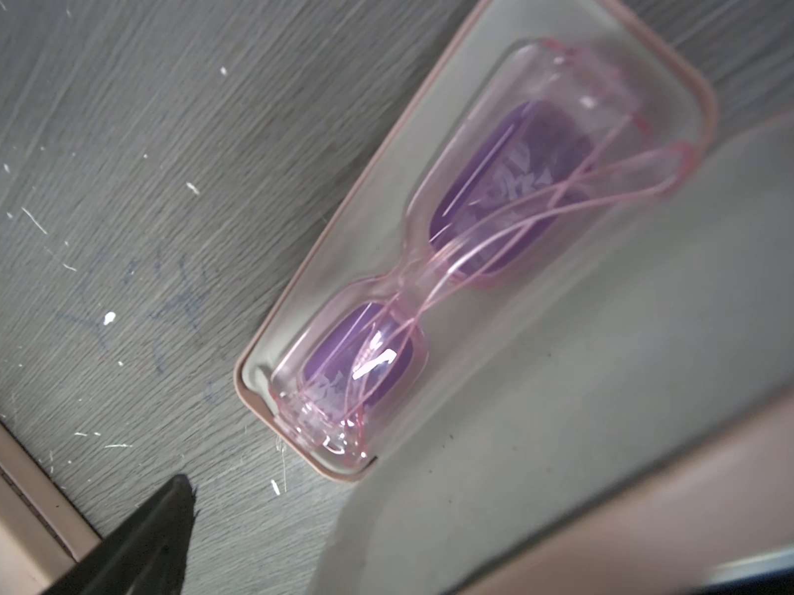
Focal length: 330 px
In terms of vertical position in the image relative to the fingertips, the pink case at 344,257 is further up.
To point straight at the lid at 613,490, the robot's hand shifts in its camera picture down.
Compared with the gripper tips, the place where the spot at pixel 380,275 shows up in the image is higher.
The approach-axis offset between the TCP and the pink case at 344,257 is 58 millimetres.
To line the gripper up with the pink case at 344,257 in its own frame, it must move 44 millimetres up.
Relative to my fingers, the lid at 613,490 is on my right.
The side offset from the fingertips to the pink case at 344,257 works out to 4 millimetres left.
